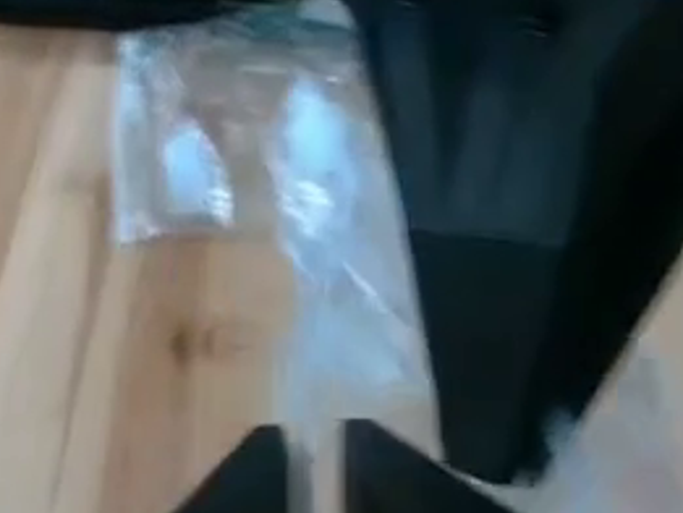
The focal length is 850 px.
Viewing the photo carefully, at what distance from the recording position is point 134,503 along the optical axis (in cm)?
28.0

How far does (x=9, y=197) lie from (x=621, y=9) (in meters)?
0.32

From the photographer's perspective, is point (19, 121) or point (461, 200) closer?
point (461, 200)

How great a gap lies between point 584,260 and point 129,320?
0.812 feet

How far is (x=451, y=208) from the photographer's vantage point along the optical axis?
12.8 centimetres

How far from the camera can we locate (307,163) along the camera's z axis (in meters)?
0.41

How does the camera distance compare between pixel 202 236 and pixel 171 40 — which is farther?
pixel 171 40

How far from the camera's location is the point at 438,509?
3.10 inches

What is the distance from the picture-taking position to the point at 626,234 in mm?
124

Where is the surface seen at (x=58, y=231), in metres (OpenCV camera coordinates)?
(-0.125, -0.011, 0.364)

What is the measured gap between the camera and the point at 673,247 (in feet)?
0.43

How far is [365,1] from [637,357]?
0.903ft

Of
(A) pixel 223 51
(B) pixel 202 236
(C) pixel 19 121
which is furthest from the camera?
(A) pixel 223 51

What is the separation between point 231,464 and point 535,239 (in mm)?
53

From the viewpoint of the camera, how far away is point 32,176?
1.265 ft

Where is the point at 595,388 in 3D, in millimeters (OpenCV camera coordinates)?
(37, 20, 130)

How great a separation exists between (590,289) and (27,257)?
28.4cm

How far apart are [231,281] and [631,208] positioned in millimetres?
251

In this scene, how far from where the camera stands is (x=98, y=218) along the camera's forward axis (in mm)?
373

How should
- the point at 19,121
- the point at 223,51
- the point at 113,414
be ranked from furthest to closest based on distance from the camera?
the point at 223,51, the point at 19,121, the point at 113,414

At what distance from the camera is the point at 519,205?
12.1 cm

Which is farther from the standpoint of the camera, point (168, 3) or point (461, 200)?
point (168, 3)

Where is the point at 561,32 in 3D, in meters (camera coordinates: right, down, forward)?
(0.027, -0.028, 0.115)
